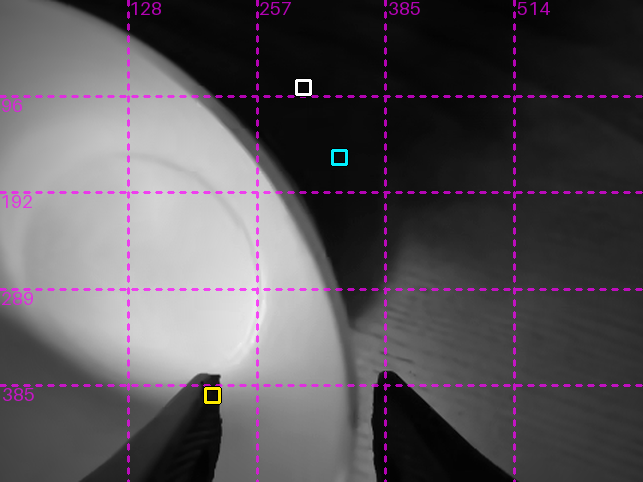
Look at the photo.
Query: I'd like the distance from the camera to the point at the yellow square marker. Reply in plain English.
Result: About 9.0cm from the camera.
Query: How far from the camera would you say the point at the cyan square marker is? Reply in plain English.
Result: Depth: 14.5cm.
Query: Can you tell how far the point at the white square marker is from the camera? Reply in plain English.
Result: The depth is 14.1cm.
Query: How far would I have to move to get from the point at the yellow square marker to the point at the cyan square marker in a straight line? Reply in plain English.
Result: Roughly 8.6cm in a straight line.
